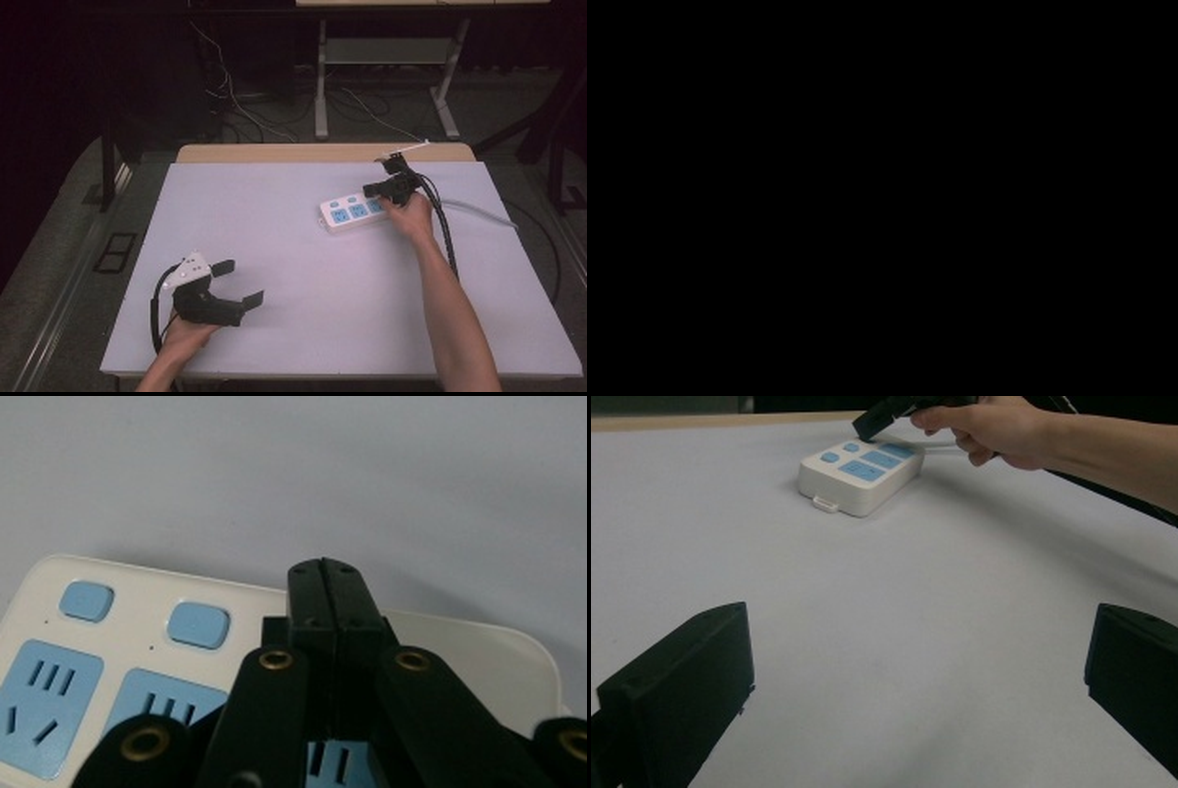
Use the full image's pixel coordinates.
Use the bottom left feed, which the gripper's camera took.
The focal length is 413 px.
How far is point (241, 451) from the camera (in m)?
0.181
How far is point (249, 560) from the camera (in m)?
0.157
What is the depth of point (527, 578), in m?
0.127
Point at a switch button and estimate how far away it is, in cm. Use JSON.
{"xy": [198, 623], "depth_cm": 11.8}
